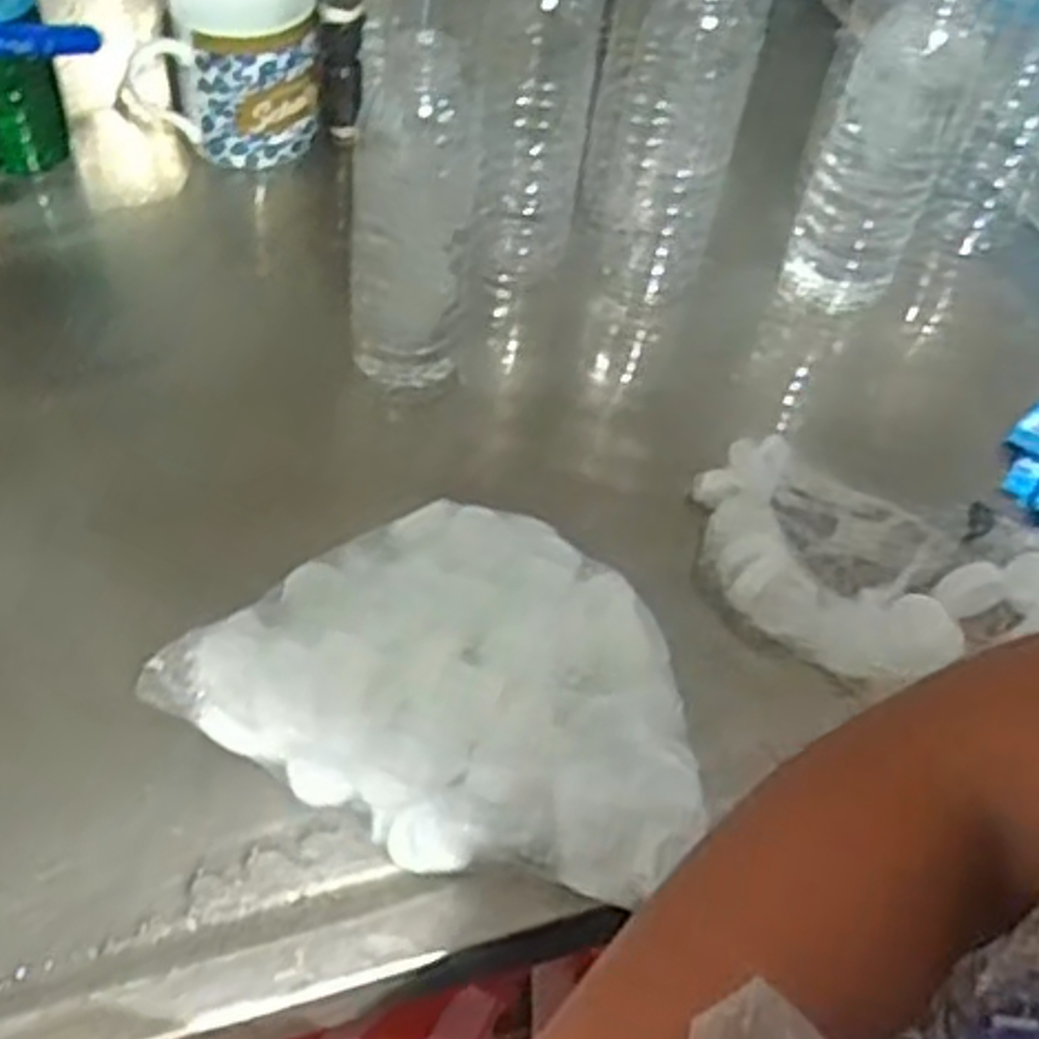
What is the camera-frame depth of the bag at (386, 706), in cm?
53.0
